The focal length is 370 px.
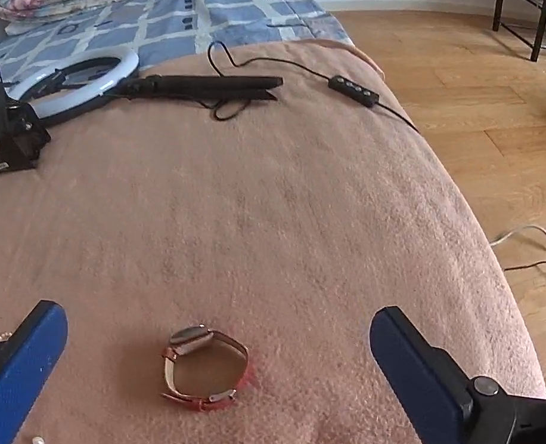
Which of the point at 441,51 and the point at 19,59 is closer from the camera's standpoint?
the point at 19,59

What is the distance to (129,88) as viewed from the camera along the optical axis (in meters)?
0.461

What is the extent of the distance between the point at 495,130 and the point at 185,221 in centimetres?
96.4

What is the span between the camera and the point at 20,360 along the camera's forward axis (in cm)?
7.1

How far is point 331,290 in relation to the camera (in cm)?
27.2

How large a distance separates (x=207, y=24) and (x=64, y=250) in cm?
58.5

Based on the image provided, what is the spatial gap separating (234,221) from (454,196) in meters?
0.218

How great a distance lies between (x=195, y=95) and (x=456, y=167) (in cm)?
66.2

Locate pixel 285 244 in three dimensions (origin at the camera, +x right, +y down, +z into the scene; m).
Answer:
(0.010, 0.019, 0.300)

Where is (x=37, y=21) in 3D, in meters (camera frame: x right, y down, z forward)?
(-0.725, -0.637, 0.856)

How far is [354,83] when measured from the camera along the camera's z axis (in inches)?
17.29

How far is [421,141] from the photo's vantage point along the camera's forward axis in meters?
0.386

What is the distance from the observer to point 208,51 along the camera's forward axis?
56.1 centimetres

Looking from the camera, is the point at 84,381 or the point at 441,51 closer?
the point at 84,381

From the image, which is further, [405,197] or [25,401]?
[405,197]

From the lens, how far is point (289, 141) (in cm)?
38.6

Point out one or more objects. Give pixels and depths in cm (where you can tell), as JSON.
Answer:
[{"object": "watch", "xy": [205, 367], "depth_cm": 23.7}, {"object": "ring light", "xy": [74, 80]}, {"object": "single loose pearl", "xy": [37, 442], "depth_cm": 18.8}]

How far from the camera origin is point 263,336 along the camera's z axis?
9.89 inches
